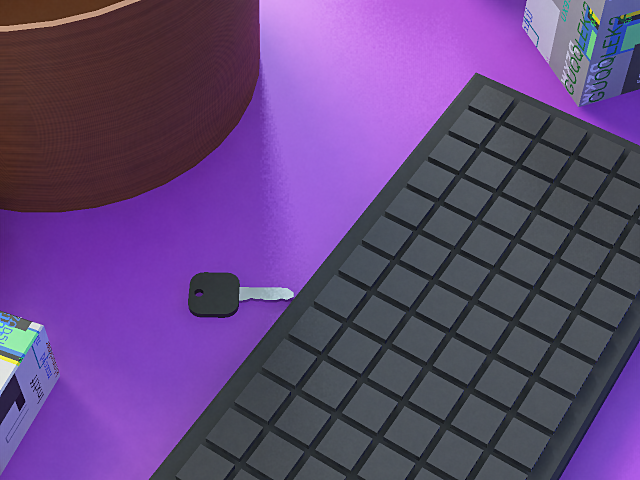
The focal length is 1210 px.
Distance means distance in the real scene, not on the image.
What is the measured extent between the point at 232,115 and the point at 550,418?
0.694ft

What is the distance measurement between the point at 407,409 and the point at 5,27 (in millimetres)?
213

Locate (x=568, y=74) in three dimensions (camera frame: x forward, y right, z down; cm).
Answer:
(59.4, 12.1, -8.1)

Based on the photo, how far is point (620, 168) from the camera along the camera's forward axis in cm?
54.9

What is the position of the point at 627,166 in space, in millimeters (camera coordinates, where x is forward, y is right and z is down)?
(550, 139, -33)

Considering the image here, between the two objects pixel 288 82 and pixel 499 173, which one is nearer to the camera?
pixel 499 173

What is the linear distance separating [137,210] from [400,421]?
165 millimetres

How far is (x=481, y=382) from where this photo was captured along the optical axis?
0.482 meters

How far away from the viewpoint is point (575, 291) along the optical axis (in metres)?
0.509

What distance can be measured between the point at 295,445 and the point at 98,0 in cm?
28.3

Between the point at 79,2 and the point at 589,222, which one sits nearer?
the point at 589,222

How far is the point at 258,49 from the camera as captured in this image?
0.593 meters

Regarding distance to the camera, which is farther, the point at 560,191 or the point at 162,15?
the point at 560,191

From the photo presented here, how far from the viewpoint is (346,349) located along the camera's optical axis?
49.1 centimetres

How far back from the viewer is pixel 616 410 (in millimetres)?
494

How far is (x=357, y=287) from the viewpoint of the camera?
0.510 metres

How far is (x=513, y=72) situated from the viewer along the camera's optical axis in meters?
0.609
